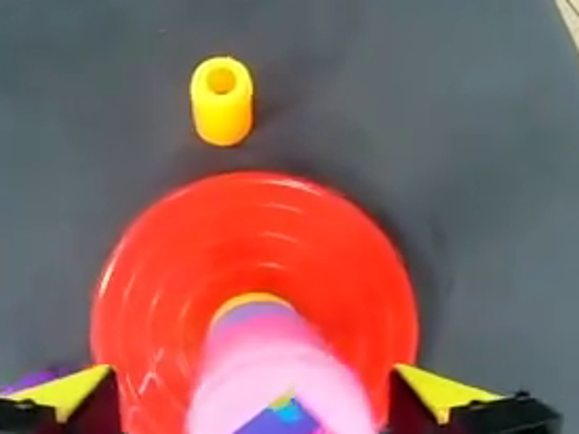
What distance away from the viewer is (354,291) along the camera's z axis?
0.707 ft

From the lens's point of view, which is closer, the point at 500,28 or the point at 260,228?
the point at 260,228

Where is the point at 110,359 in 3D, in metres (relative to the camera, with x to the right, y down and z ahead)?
(-0.087, 0.070, 0.199)

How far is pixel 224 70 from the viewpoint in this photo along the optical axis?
0.645ft

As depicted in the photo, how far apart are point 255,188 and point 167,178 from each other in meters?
0.053

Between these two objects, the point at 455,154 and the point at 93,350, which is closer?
the point at 93,350

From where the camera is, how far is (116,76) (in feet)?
0.793

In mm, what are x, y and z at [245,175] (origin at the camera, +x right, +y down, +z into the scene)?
(-22, -21, 221)

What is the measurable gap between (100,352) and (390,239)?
6.47 inches

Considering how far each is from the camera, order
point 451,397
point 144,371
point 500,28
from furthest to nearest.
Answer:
point 500,28 > point 144,371 > point 451,397

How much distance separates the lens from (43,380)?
0.212m

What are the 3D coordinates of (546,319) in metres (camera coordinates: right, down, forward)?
(0.163, 0.064, 0.244)

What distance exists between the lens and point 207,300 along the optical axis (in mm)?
207

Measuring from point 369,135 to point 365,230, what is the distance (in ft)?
0.199

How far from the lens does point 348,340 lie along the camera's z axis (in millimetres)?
212

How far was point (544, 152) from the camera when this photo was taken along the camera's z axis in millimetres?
258

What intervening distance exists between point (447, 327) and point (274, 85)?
6.70 inches

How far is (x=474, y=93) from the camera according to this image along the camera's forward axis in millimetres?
259

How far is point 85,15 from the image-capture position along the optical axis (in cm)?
24.5

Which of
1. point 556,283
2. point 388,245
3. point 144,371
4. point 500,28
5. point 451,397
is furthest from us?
point 500,28

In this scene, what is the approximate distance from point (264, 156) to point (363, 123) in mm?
60

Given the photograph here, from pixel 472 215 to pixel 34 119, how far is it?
269 mm

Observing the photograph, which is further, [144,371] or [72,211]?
[72,211]
